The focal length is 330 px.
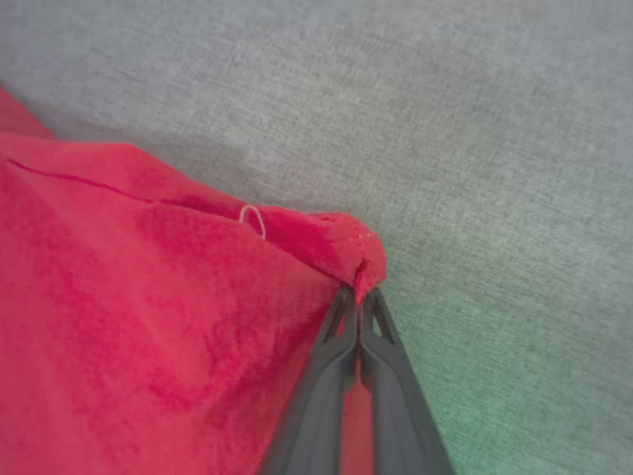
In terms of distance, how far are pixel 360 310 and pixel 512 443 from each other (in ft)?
0.226

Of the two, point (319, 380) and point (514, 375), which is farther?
point (514, 375)

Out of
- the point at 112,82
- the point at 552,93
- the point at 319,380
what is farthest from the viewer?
the point at 112,82

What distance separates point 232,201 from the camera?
11.8 cm

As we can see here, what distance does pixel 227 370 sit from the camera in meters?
0.105

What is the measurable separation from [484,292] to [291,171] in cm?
8.1

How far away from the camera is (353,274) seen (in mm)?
105

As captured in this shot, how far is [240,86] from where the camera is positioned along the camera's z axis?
13.4 centimetres

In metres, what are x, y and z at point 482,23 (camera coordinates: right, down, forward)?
(0.066, -0.086, 0.128)

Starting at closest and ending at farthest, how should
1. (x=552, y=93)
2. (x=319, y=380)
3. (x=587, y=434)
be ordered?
(x=319, y=380) < (x=587, y=434) < (x=552, y=93)

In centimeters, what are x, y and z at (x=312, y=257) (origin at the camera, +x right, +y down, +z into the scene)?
(-0.1, 0.7, 11.0)

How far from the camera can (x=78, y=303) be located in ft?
0.399

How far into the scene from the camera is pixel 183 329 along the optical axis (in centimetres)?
10.9

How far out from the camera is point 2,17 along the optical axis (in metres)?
0.164

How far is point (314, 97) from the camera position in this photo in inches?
5.04

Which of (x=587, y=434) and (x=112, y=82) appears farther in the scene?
(x=112, y=82)

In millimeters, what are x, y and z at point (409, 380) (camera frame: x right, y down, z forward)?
(19, 30, 63)

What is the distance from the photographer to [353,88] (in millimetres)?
127

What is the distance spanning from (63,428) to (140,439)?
2.9 centimetres

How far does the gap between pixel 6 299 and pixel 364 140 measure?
143mm

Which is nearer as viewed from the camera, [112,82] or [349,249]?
[349,249]

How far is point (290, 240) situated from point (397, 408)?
6.7 cm

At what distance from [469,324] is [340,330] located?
1.88 inches
